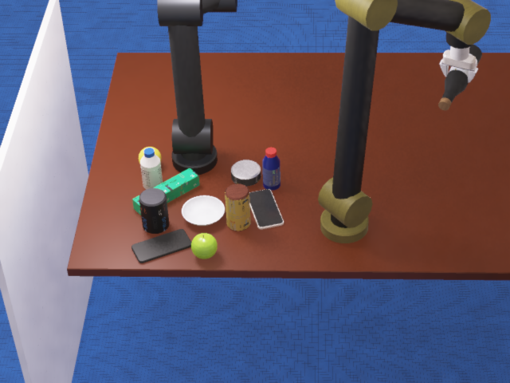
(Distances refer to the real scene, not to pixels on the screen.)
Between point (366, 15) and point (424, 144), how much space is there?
2.760 feet

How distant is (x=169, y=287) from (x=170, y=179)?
105.9 cm

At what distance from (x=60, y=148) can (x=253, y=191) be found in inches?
31.50

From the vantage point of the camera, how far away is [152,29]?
544.2 centimetres

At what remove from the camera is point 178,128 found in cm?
317.9

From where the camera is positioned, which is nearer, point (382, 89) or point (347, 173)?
point (347, 173)

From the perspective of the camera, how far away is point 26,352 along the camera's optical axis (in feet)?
10.573

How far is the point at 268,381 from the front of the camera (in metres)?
3.806

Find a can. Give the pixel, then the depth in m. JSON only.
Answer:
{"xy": [154, 211], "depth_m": 2.998}

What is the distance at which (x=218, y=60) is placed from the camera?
3667 mm

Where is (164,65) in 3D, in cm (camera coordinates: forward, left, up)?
(365.3, 29.6, 41.1)

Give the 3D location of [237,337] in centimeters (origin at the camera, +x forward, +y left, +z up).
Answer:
(396.0, 6.1, -51.6)

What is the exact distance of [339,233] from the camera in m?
2.990

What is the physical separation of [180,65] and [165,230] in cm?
45.0

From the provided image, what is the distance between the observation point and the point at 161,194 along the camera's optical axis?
301.6 cm

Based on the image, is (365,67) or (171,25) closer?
(365,67)

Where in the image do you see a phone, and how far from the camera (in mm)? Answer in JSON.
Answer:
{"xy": [264, 209], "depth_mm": 3109}

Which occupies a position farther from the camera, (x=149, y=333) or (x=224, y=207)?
(x=149, y=333)

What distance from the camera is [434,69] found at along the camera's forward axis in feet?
11.795
